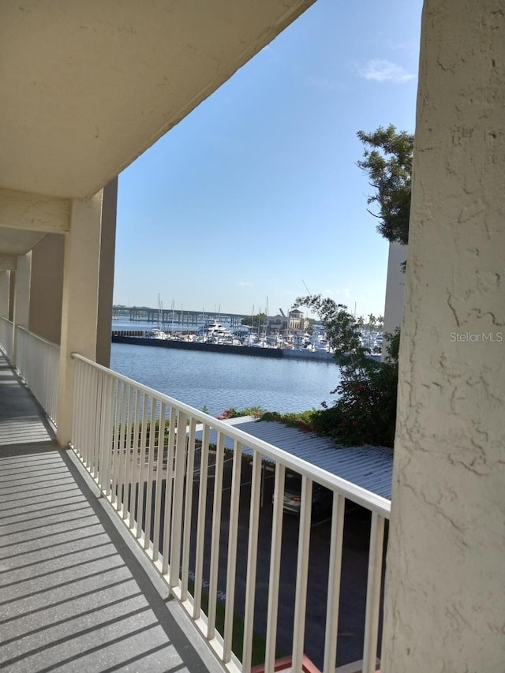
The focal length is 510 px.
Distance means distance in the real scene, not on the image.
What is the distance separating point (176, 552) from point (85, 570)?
53 cm

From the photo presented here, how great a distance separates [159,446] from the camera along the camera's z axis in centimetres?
234

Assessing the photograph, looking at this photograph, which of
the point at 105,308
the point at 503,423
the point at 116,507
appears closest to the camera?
the point at 503,423

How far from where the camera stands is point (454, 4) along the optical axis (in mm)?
857

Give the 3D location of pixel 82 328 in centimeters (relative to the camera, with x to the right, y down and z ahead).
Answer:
(-161, -7, 487)

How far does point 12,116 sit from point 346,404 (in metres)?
12.1

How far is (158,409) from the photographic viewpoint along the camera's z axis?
8.36 ft

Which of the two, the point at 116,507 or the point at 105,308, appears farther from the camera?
the point at 105,308

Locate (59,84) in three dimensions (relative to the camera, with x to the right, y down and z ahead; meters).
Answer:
(-0.92, -1.20, 2.45)

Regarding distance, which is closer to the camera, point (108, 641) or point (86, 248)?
point (108, 641)

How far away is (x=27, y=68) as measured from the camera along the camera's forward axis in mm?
2311

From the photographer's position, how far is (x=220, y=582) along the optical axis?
7.65m

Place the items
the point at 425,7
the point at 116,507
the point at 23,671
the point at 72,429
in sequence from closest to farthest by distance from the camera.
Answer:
the point at 425,7 < the point at 23,671 < the point at 116,507 < the point at 72,429

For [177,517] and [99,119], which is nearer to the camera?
[177,517]

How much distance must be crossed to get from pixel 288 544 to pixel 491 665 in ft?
31.3

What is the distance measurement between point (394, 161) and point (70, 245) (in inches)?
496

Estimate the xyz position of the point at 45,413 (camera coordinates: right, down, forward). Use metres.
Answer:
(-2.44, 0.90, 6.05)

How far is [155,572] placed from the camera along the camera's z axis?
2.42m

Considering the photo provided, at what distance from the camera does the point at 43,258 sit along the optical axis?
1174cm

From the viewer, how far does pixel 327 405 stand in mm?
15266

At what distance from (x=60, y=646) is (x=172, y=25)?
2.33 m

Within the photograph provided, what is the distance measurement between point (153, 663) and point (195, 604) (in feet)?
0.96

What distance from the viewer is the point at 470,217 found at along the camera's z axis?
0.81 m
